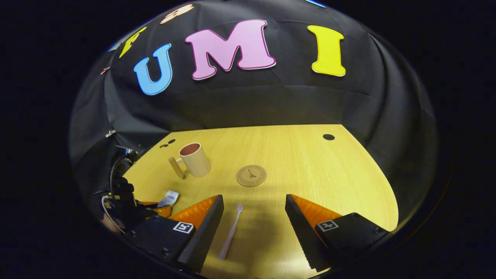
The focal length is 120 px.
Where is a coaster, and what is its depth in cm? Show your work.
Pixel: (251, 175)
Edges: (236, 176), (266, 176)
Span in the image = 266 - 236 = 30 px
True span ≈ 8.7 cm
Depth = focal length · true span / span in the image = 120 · 8.7 / 30 = 34.8 cm
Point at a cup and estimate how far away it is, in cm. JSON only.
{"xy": [195, 159], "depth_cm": 32.9}
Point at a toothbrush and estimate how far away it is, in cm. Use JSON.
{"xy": [230, 232], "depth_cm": 19.5}
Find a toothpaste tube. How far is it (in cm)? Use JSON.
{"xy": [168, 198], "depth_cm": 27.4}
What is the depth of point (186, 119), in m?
0.658
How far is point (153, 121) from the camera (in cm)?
65.1
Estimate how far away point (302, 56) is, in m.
0.349
